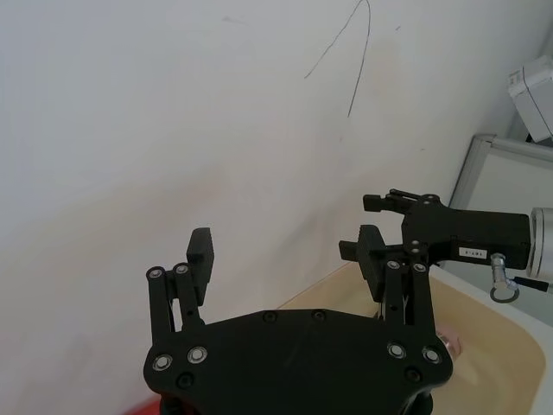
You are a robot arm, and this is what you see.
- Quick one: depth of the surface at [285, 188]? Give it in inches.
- Its depth is about 13in.
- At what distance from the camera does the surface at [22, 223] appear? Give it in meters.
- Roughly 0.18m from the viewpoint.
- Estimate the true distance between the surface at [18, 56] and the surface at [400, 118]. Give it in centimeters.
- Straight line: 39cm.
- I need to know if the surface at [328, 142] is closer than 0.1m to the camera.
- No.
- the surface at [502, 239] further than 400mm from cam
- No.
